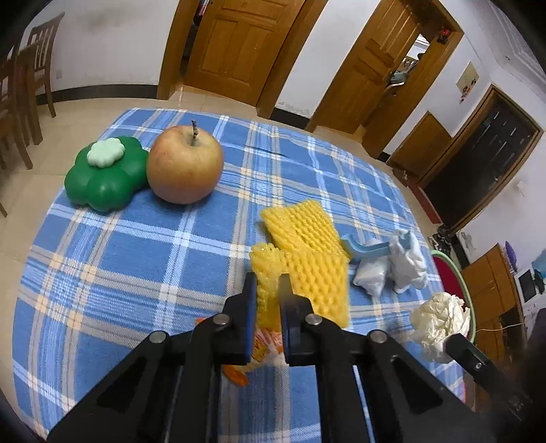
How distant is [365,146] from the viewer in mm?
2202

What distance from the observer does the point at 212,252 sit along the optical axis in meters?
0.16

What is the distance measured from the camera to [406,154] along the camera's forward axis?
6.717ft

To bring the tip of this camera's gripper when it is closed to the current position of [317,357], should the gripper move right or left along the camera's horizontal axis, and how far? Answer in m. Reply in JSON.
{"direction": "right", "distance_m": 0.017}

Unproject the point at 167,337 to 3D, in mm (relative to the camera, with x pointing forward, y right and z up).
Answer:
(66, -40, -44)

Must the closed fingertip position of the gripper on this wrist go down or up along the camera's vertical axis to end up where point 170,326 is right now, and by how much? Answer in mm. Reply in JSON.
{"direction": "down", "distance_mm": 32}

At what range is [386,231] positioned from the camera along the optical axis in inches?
10.96

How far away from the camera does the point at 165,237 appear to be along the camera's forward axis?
154 mm

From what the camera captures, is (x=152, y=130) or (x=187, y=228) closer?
(x=187, y=228)

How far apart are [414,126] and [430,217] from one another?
3.434 feet

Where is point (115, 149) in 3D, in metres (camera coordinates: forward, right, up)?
(0.139, -0.137, 0.067)

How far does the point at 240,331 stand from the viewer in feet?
0.24

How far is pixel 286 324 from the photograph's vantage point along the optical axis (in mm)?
79

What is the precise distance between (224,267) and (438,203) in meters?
3.06

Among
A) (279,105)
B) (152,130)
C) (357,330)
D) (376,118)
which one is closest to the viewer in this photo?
(357,330)

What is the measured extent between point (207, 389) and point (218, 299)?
0.327 feet

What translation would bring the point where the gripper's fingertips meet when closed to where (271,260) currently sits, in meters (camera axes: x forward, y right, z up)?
(0.011, 0.001, 0.011)

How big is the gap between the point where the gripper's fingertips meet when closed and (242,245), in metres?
0.06

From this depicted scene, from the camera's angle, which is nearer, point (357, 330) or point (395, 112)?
point (357, 330)

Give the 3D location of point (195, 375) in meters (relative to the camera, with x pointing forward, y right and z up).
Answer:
(0.049, -0.023, -0.046)

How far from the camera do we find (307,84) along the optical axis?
55.18 inches

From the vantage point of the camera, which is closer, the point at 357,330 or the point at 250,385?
the point at 250,385

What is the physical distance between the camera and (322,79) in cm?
136.8

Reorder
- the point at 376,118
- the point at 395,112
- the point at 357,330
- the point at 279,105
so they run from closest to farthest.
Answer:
the point at 357,330, the point at 279,105, the point at 395,112, the point at 376,118

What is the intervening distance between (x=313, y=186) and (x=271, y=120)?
162.2 centimetres

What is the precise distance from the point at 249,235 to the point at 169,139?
107mm

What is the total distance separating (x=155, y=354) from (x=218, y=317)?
3.1 cm
